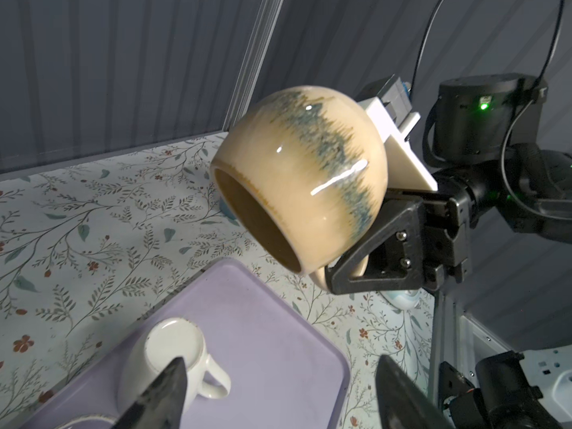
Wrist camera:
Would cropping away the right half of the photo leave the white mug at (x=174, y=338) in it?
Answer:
yes
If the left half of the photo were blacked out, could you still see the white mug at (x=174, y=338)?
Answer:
no
